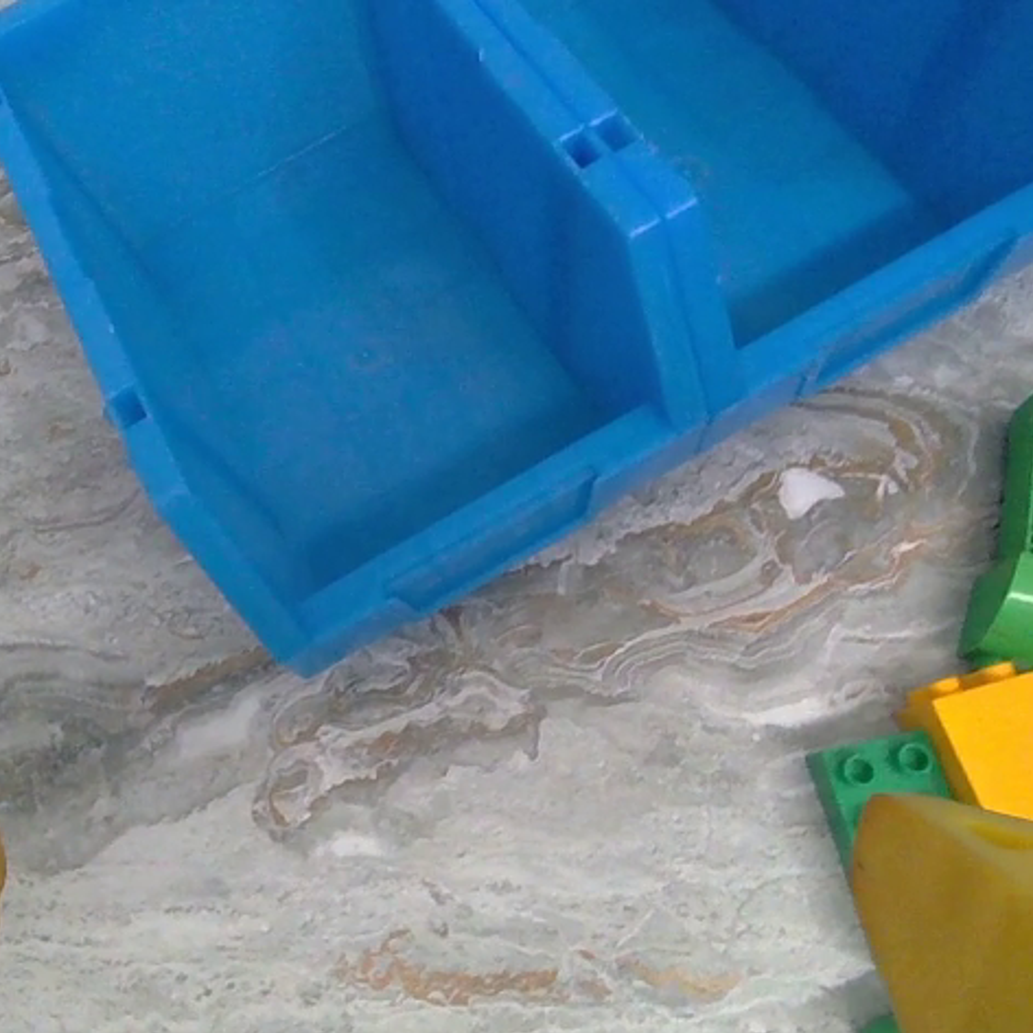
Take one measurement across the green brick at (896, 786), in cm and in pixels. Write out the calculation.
True span ≈ 3.5 cm
Edge pixels: (826, 812), (941, 771)
Span in pixels = √((941 − 826)² + (812 − 771)²) = 122 px
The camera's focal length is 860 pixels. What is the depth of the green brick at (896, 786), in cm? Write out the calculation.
Depth = focal length × true span ÷ span in pixels = 860 × 3.5 ÷ 122 = 24.7 cm
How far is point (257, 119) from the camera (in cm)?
36.6
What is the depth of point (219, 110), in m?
0.354
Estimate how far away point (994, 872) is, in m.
0.071
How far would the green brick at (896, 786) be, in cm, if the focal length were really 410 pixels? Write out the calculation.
Depth = focal length × true span ÷ span in pixels = 410 × 3.5 ÷ 122 = 11.8 cm
